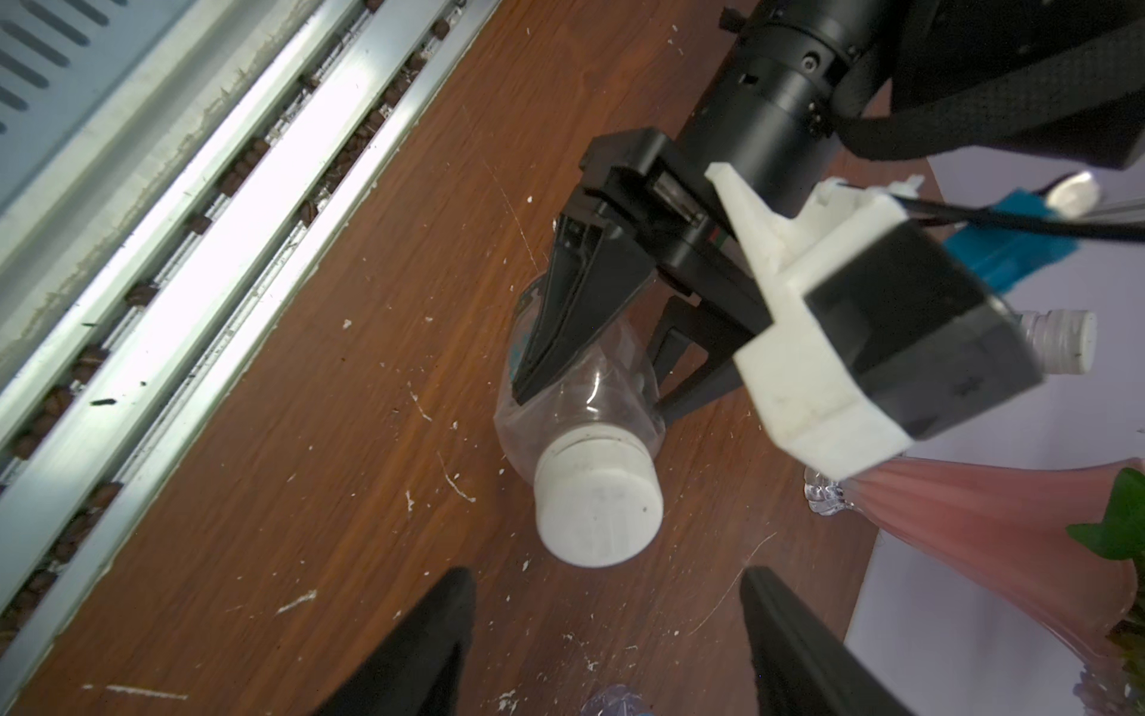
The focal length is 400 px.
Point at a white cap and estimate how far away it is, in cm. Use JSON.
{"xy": [594, 483], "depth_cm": 12.1}
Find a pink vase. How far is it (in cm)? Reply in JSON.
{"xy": [984, 518], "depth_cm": 32.3}
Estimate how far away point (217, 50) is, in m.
0.19
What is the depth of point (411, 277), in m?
0.24
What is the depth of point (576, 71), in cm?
29.0
